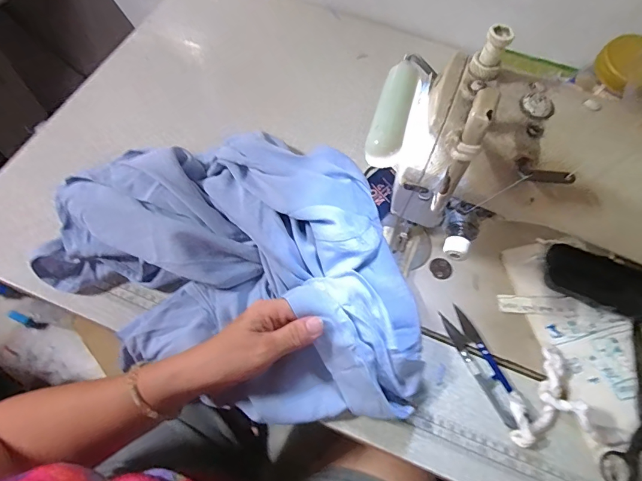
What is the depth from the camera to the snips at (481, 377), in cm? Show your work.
Edges: (445, 317), (508, 428)
Physical size across the line of sight ≈ 12.3 cm
Size in the image = √((508 - 445)² + (428 - 317)²) = 128 px
Focal length ≈ 410 px
Distance = focal length · physical size / size in the image = 410 · 12.3 / 128 = 39.4 cm
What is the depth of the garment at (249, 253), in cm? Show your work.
Edges: (34, 272), (402, 275)
Physical size across the line of sight ≈ 35.1 cm
Size in the image = √((402 - 34)² + (275 - 272)²) = 368 px
Distance = focal length · physical size / size in the image = 410 · 35.1 / 368 = 39.1 cm
